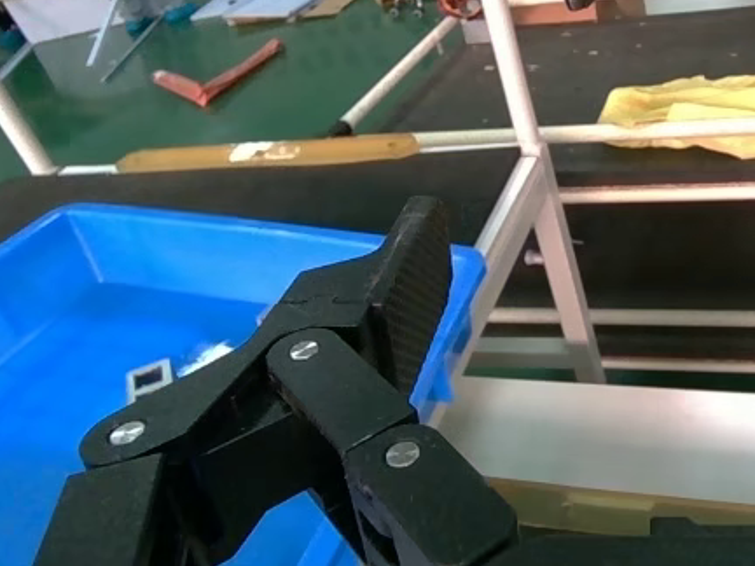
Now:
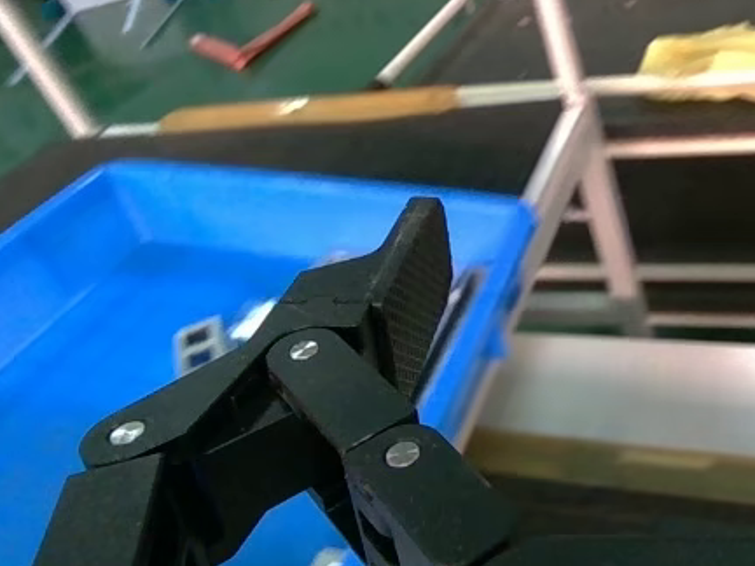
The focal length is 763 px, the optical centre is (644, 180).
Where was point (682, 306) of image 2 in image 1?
[634, 351]
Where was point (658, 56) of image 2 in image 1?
[617, 106]
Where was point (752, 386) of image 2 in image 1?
[697, 430]
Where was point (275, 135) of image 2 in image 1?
[235, 178]
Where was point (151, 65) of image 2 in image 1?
[110, 98]
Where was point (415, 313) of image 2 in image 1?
on the gripper
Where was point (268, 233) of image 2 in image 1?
[224, 276]
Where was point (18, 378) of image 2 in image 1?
out of view
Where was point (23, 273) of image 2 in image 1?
out of view
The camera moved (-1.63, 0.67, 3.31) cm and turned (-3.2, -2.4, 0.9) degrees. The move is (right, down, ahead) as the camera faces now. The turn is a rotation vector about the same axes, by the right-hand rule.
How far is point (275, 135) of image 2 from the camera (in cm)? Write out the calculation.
Match in image 1: (235, 178)
Lens distortion: small
With the camera's turn undone = (235, 178) rotated by (3.2, 2.4, -0.9) degrees = (274, 142)
Shift in y = 142 − 135 = 7 px, too small to triangulate
Estimated depth ≈ 78.9 cm
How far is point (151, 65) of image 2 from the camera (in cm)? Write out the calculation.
Match in image 1: (110, 98)
Lens distortion: small
With the camera's turn undone = (110, 98) rotated by (3.2, 2.4, -0.9) degrees = (151, 65)
Shift in x = 151 − 151 = 0 px, too small to triangulate
Estimated depth ≈ 327.8 cm
